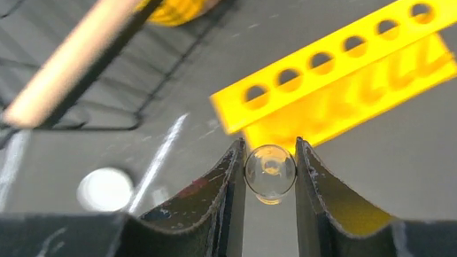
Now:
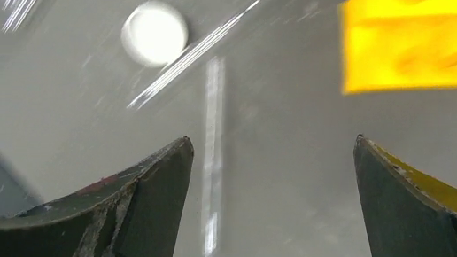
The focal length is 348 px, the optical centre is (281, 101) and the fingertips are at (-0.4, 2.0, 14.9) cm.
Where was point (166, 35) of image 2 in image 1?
[113, 187]
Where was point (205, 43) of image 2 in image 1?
[146, 177]
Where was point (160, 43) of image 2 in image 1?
[112, 195]
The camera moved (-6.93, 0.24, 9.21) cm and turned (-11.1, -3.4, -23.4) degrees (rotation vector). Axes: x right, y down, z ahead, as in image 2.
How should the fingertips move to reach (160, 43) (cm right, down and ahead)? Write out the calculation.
Same point in image 1: (112, 195)
Lens distortion: small, but the shift is too small to rely on once the turn is undone
Estimated depth ~ 31.1 cm
Right of the camera = (x - centre x) * depth / focal length = (160 - 281) * 31.1 / 348 = -10.8 cm
Down from the camera = (y - centre y) * depth / focal length = (43 - 101) * 31.1 / 348 = -5.2 cm
Offset = (right, down, depth) - fingertips = (-10.8, -5.2, 31.1) - (-0.4, 2.0, 14.9) = (-10.4, -7.2, 16.2) cm
Would closing now pinch that exact spot? no
